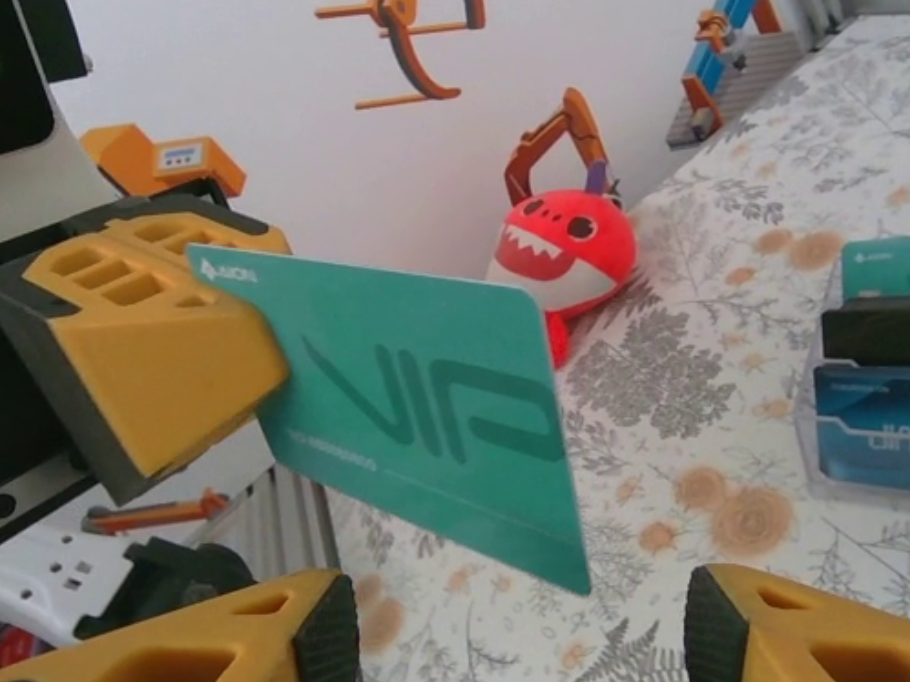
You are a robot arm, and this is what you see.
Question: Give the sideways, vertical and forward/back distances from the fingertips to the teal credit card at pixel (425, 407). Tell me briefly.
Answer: Travel 0.6 in left, 0.4 in up and 1.2 in forward.

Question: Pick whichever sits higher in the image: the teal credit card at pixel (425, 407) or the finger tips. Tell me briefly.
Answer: In the image, the teal credit card at pixel (425, 407) appears higher than the finger tips.

